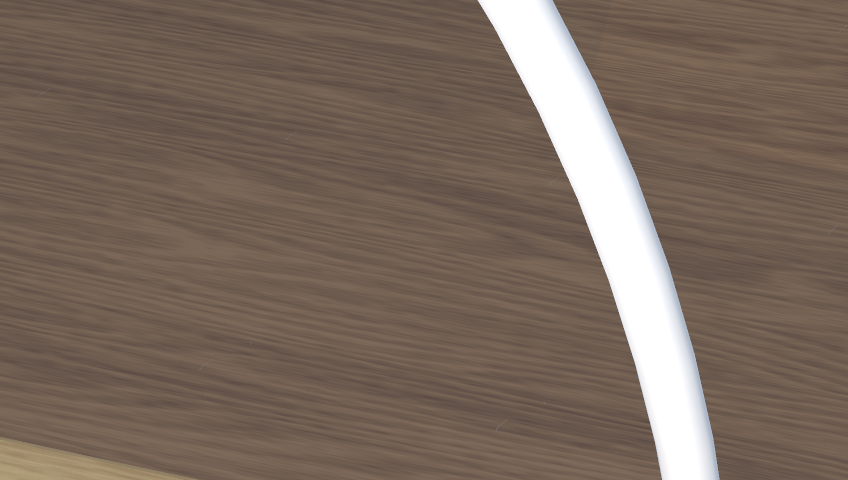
1. Does the spot at x=773, y=360 sit beyond the 320 cm mark from the camera? True or false?
False
2. Find the distance between the spot at x=668, y=26 and the camera.
Roughly 177 cm
3. Please give distance of the spot at x=668, y=26 from the spot at x=524, y=115.
Roughly 27 cm
4. Say whether the spot at x=524, y=115 is located less than 300 cm from the camera that shot this. True or false?
True
5. What's the depth to the spot at x=376, y=386?
Roughly 145 cm
6. distance from camera to the spot at x=559, y=140?
Roughly 18 cm
